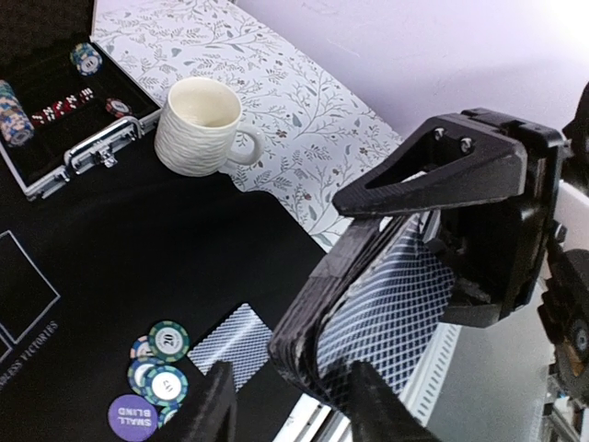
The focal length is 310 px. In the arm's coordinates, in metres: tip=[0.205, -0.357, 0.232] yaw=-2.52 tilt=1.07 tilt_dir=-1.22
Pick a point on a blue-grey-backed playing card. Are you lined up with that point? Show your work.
Blue-grey-backed playing card: at (237, 343)
Spot straight below the gripper: (292, 375)
Error right in the picture ≈ 0.043 m (measured in the arm's xy plane; from this camera angle, the point appears left of the landing spot)
Error up in the picture ≈ 0.044 m
Picture right, in the arm's axes = (cos(yaw), sin(yaw)) = (cos(-2.52), sin(-2.52)) = (-0.813, -0.582)
Picture up, in the arm's axes = (-sin(yaw), cos(yaw)) = (0.582, -0.813)
Move = error right × picture right + error up × picture up = 0.043 × (-0.813, -0.582) + 0.044 × (0.582, -0.813) = (-0.009, -0.061) m
New position = tip + move = (0.205, -0.357) + (-0.009, -0.061) = (0.196, -0.418) m
Distance to move = √((-0.009)² + (-0.061)²) = 0.062 m
Lined up (within 0.02 m)? 0.062 ≥ 0.02, so no
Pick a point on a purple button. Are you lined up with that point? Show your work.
Purple button: at (132, 414)
Spot straight below the gripper: (292, 375)
Error right in the picture ≈ -0.056 m
Error up in the picture ≈ -0.041 m
Picture right, in the arm's axes = (cos(yaw), sin(yaw)) = (cos(-2.52), sin(-2.52)) = (-0.813, -0.582)
Picture up, in the arm's axes = (-sin(yaw), cos(yaw)) = (0.582, -0.813)
Move = error right × picture right + error up × picture up = -0.056 × (-0.813, -0.582) + (-0.041) × (0.582, -0.813) = (0.022, 0.066) m
New position = tip + move = (0.205, -0.357) + (0.022, 0.066) = (0.227, -0.291) m
Distance to move = √(0.022² + 0.066²) = 0.070 m
Lined up (within 0.02 m)? 0.070 ≥ 0.02, so no
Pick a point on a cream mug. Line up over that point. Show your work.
Cream mug: at (197, 110)
Spot straight below the gripper: (292, 375)
Error right in the picture ≈ -0.050 m
Error up in the picture ≈ 0.306 m
Picture right, in the arm's axes = (cos(yaw), sin(yaw)) = (cos(-2.52), sin(-2.52)) = (-0.813, -0.582)
Picture up, in the arm's axes = (-sin(yaw), cos(yaw)) = (0.582, -0.813)
Move = error right × picture right + error up × picture up = -0.050 × (-0.813, -0.582) + 0.306 × (0.582, -0.813) = (0.219, -0.220) m
New position = tip + move = (0.205, -0.357) + (0.219, -0.220) = (0.424, -0.577) m
Distance to move = √(0.219² + (-0.220)²) = 0.310 m
Lined up before the move (within 0.02 m)? 0.310 ≥ 0.02, so no
